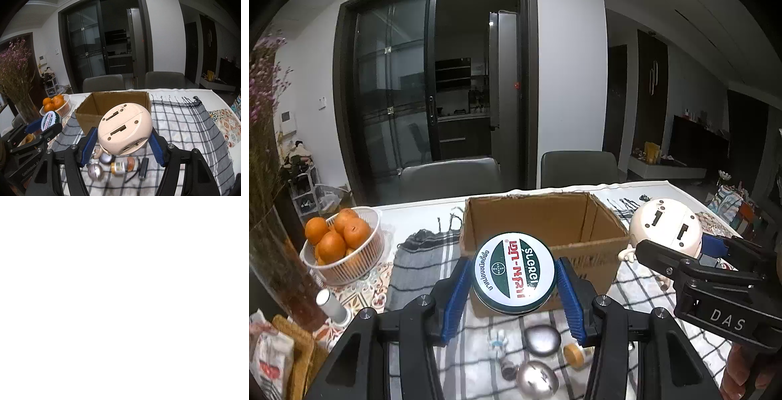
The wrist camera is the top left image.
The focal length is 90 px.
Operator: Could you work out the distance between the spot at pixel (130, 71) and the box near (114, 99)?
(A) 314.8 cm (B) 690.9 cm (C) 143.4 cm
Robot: (A)
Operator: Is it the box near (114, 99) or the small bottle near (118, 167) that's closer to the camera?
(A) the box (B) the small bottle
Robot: (B)
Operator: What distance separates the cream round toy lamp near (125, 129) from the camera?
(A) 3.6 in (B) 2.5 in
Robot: (A)
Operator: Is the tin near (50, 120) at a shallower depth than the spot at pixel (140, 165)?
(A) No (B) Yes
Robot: (B)
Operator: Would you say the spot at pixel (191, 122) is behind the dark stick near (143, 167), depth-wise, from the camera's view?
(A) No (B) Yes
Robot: (B)
